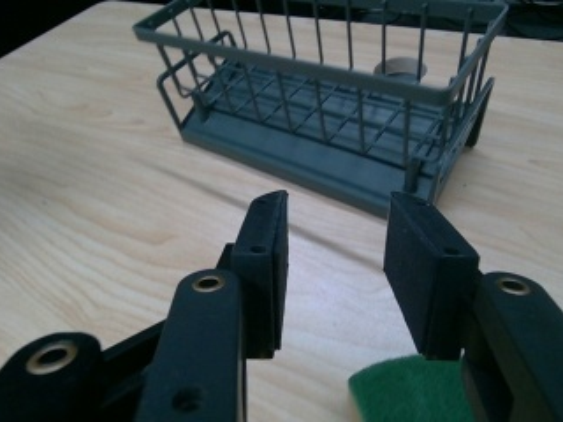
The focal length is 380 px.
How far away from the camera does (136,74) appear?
0.459 meters

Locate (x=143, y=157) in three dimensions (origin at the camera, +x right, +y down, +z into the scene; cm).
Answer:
(-12.2, -4.8, 34.8)

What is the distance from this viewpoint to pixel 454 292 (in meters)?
0.073

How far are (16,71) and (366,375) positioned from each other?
593mm

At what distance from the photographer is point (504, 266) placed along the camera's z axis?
21.2cm

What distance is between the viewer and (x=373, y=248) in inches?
9.35

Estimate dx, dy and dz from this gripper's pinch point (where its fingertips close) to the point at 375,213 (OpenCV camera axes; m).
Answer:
(0.047, -0.005, 0.140)

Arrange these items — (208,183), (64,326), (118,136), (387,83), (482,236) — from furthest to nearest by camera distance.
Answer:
(118,136) > (208,183) > (64,326) > (482,236) > (387,83)

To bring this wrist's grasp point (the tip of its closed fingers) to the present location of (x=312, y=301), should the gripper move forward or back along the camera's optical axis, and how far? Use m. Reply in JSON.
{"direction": "forward", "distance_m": 0.112}

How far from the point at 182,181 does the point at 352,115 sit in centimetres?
14.6

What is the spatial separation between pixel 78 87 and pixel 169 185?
247mm

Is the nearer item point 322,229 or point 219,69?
point 322,229

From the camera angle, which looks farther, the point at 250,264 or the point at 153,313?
the point at 153,313

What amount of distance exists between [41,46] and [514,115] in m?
0.620

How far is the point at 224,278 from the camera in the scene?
0.239ft

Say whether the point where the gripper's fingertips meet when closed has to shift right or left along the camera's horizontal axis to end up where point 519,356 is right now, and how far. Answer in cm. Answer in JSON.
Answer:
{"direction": "right", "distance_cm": 1.8}

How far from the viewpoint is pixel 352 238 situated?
0.807ft

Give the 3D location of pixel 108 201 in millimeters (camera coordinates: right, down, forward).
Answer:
(-140, -8, 320)

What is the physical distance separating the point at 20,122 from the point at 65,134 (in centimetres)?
7.9

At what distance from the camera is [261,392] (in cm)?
19.6

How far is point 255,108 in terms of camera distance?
304mm

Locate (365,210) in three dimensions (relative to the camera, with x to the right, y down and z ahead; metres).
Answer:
(0.057, -0.001, 0.256)

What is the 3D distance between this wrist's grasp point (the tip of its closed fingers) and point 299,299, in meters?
0.123

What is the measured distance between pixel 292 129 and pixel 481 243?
6.06 inches

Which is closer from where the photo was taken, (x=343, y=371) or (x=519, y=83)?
(x=343, y=371)

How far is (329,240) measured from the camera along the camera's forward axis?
9.81 inches

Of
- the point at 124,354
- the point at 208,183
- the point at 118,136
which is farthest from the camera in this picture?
the point at 118,136
